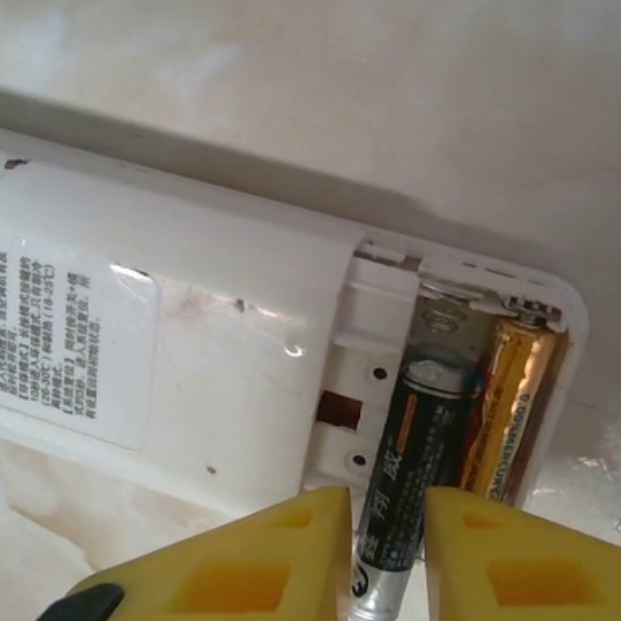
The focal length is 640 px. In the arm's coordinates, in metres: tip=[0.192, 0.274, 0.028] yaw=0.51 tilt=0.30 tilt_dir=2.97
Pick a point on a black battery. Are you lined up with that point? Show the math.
Black battery: pixel (409, 441)
Where the gripper would land: (396, 498)
Error right in the image ≈ 0.002 m
Error up in the image ≈ 0.010 m
Image right, in the arm's axes = (cos(yaw), sin(yaw)) = (cos(0.51), sin(0.51)) = (0.873, 0.488)
Image up, in the arm's axes = (-sin(yaw), cos(yaw)) = (-0.488, 0.873)
Move = error right · image right + error up · image up = 0.002 · (0.873, 0.488) + 0.010 · (-0.488, 0.873) = (-0.003, 0.010) m
Goal = tip + move = (0.192, 0.274) + (-0.003, 0.010) = (0.189, 0.284) m
Distance to move = √((-0.003)² + 0.010²) = 0.010 m
Lined up (within 0.02 m)? 0.010 < 0.02, so yes
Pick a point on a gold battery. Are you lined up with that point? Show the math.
Gold battery: pixel (517, 398)
Where the gripper would land: (396, 498)
Error right in the image ≈ 0.017 m
Error up in the image ≈ 0.018 m
Image right, in the arm's axes = (cos(yaw), sin(yaw)) = (cos(0.51), sin(0.51)) = (0.873, 0.488)
Image up, in the arm's axes = (-sin(yaw), cos(yaw)) = (-0.488, 0.873)
Move = error right · image right + error up · image up = 0.017 · (0.873, 0.488) + 0.018 · (-0.488, 0.873) = (0.006, 0.024) m
Goal = tip + move = (0.192, 0.274) + (0.006, 0.024) = (0.198, 0.298) m
Distance to move = √(0.006² + 0.024²) = 0.025 m
Lined up (within 0.02 m)? 0.025 ≥ 0.02, so no
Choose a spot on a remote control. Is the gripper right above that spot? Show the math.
Remote control: pixel (111, 320)
Where the gripper would land: (396, 498)
Error right in the image ≈ -0.044 m
Error up in the image ≈ 0.028 m
Image right, in the arm's axes = (cos(yaw), sin(yaw)) = (cos(0.51), sin(0.51)) = (0.873, 0.488)
Image up, in the arm's axes = (-sin(yaw), cos(yaw)) = (-0.488, 0.873)
Move = error right · image right + error up · image up = -0.044 · (0.873, 0.488) + 0.028 · (-0.488, 0.873) = (-0.052, 0.003) m
Goal = tip + move = (0.192, 0.274) + (-0.052, 0.003) = (0.140, 0.277) m
Distance to move = √((-0.052)² + 0.003²) = 0.052 m
Lined up (within 0.02 m)? 0.052 ≥ 0.02, so no
